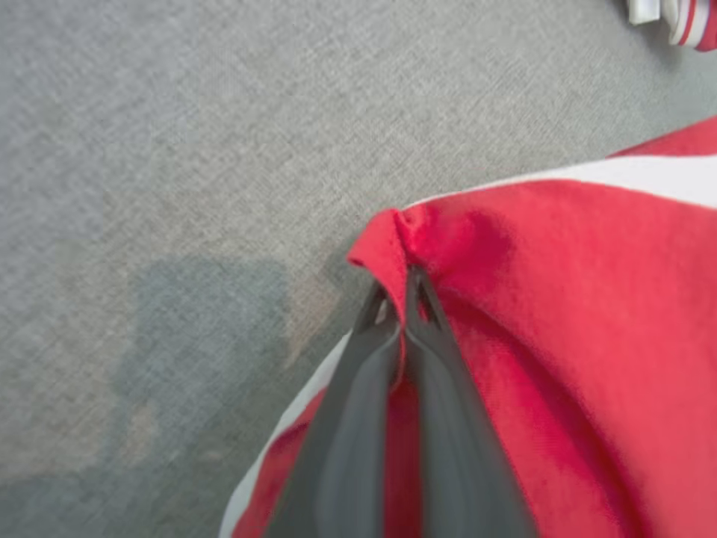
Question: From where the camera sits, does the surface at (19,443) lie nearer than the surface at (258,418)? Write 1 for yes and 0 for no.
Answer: 1

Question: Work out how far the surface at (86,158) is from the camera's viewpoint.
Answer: 9.3 cm

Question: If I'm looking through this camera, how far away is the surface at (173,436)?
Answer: 9.3 cm

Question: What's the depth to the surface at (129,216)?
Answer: 9.5 cm

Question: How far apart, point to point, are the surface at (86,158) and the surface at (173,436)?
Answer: 7.1 cm

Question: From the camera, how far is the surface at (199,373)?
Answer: 9.8 cm

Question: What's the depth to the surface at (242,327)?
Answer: 10.5 cm

